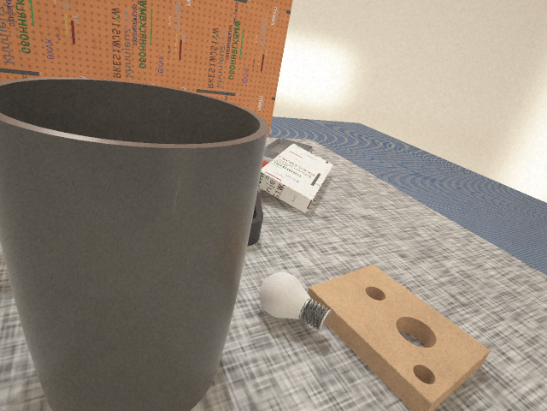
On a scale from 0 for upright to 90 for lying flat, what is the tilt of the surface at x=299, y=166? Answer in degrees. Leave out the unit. 76
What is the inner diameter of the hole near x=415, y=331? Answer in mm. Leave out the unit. 28
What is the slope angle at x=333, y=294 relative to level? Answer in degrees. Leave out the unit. 0
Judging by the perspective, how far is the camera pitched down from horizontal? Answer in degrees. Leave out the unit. 26
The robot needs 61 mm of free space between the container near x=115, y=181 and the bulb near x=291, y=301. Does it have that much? No.
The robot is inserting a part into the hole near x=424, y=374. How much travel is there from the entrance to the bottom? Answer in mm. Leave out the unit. 9
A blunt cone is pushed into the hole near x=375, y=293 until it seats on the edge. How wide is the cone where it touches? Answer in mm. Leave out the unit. 16
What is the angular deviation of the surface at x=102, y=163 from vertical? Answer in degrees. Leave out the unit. 0
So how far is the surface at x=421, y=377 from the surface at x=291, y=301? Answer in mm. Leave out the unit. 95
